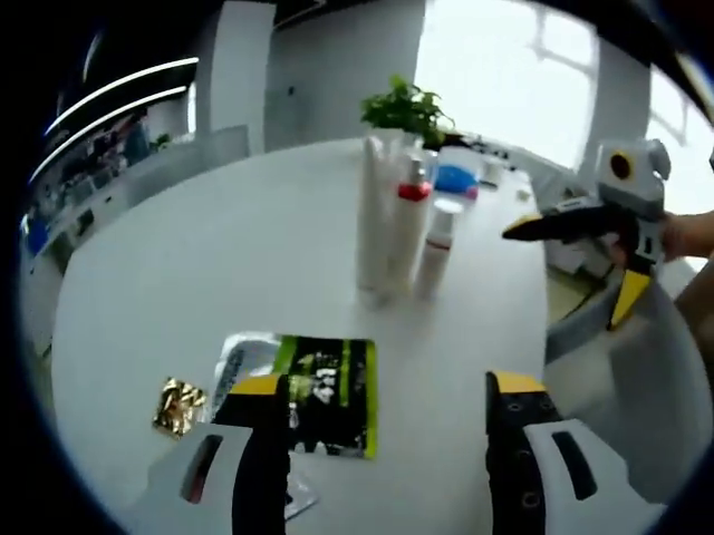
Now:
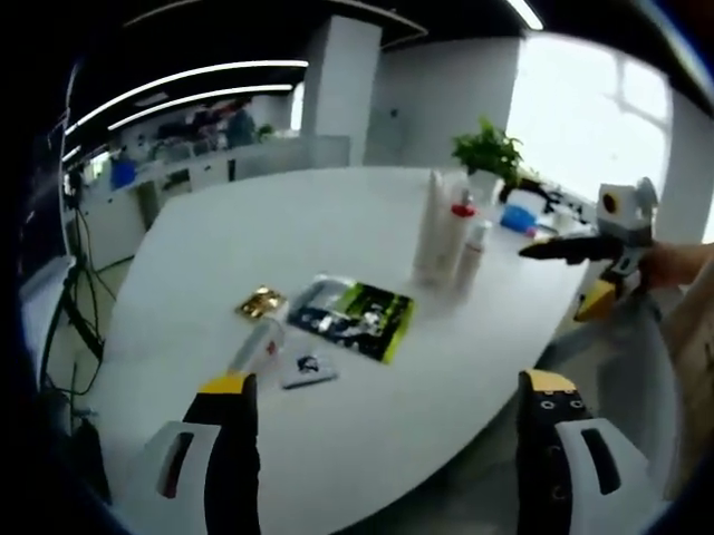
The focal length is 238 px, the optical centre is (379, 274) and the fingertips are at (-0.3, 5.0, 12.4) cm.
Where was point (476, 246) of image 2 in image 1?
[443, 242]
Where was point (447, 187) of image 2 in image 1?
[391, 161]
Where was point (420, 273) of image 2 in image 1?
[369, 297]
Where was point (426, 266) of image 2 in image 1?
[376, 285]
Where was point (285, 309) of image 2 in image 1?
[205, 411]
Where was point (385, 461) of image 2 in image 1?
out of view
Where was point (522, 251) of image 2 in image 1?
[505, 233]
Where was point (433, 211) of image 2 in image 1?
[374, 197]
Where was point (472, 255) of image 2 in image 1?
[437, 255]
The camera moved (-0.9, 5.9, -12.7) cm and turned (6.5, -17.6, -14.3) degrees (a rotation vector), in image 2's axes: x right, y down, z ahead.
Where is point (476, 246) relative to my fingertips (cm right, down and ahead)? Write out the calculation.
Match in image 1: (443, 242)
Lens distortion: too large to triangulate
Depth by eye ~ 33.0 cm
Right of the camera ~ 14.4 cm
Down from the camera ~ -4.1 cm
Offset = (right, down, depth) - fingertips = (14.4, -4.1, 33.0) - (-0.3, 5.0, 12.4) = (14.7, -9.1, 20.6) cm
Would the fingertips close on that exact spot? no
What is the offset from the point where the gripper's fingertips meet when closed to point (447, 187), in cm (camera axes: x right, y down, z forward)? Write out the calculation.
Match in image 1: (391, 161)
Lens distortion: too large to triangulate
Depth by eye ~ 30.6 cm
Right of the camera ~ 9.5 cm
Down from the camera ~ -12.1 cm
Offset = (right, down, depth) - fingertips = (9.5, -12.1, 30.6) - (-0.3, 5.0, 12.4) = (9.8, -17.1, 18.2) cm
Would the fingertips close on that exact spot? no
